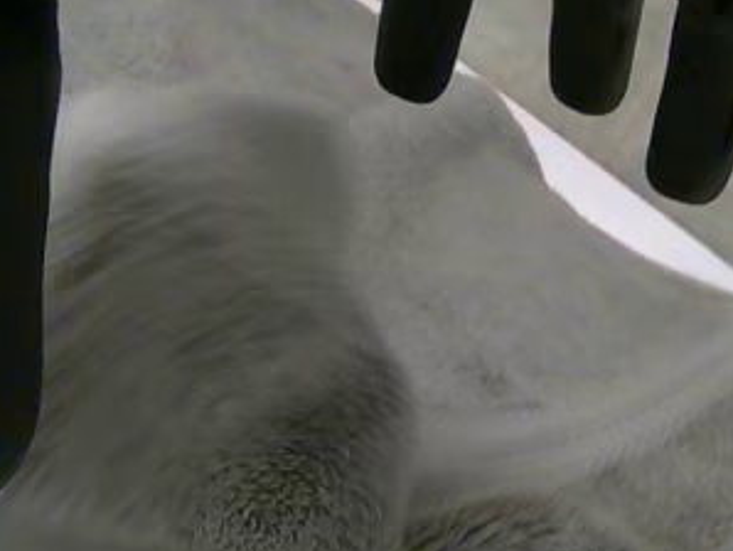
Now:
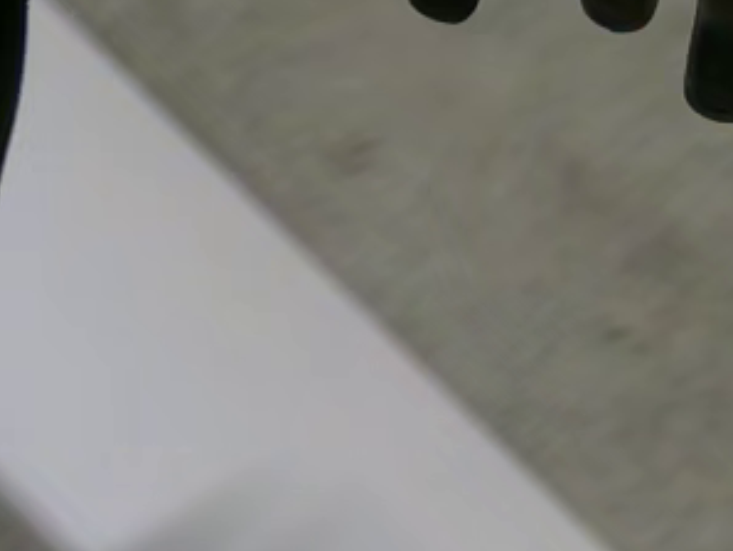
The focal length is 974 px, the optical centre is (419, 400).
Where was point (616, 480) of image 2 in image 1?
out of view
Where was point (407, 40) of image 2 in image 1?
out of view
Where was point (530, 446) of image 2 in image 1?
out of view
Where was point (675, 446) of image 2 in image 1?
out of view
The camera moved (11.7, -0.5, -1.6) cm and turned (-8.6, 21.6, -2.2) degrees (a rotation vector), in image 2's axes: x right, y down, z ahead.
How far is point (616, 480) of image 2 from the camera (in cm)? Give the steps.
Match in image 1: out of view, so can't triangulate
Depth ~ 63.7 cm
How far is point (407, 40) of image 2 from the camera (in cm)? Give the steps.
Match in image 1: out of view, so can't triangulate
Depth ~ 60.0 cm
